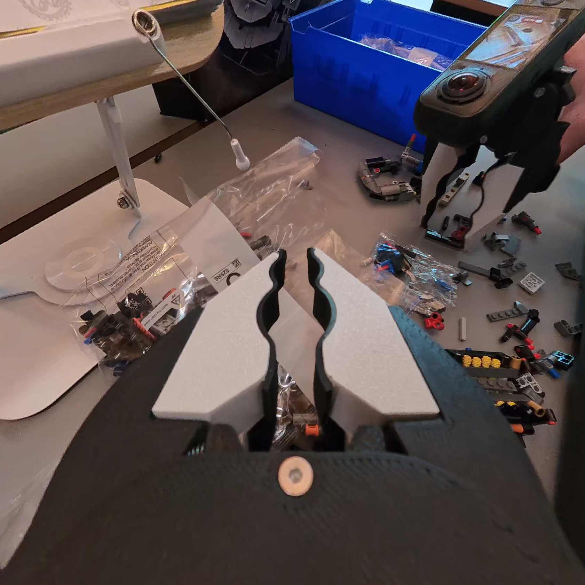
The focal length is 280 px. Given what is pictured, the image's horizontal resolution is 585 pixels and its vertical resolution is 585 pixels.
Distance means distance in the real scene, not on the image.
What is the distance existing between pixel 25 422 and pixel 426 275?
354 millimetres

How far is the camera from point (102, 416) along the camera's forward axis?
6.5 centimetres

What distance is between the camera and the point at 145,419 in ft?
0.210

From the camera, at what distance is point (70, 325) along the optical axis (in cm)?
23.7

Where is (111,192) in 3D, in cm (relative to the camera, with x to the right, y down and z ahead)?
(-20.4, -11.4, 31.7)

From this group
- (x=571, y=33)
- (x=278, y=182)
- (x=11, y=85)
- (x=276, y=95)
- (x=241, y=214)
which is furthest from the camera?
(x=276, y=95)

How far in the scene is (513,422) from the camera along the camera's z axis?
7.89 inches

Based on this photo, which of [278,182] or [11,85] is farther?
[278,182]

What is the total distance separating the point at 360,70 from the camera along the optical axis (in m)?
0.361

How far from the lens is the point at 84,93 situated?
0.147 metres

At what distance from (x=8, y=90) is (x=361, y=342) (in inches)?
7.22

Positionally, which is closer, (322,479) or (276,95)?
(322,479)

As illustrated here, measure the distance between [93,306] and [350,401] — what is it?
0.256 metres

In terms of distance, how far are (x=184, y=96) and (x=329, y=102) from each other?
0.701 ft

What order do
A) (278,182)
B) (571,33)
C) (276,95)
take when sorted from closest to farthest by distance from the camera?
(571,33)
(278,182)
(276,95)

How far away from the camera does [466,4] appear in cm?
108.3

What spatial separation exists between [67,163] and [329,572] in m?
0.458

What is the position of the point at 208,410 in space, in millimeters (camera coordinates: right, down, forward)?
(-19, 26, 65)

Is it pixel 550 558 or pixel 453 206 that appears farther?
pixel 453 206

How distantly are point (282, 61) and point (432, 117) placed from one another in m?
0.426

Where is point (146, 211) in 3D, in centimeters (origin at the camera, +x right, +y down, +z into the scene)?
(-16.0, -9.1, 30.8)

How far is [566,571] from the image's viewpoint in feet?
0.141

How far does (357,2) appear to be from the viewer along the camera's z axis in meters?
0.463
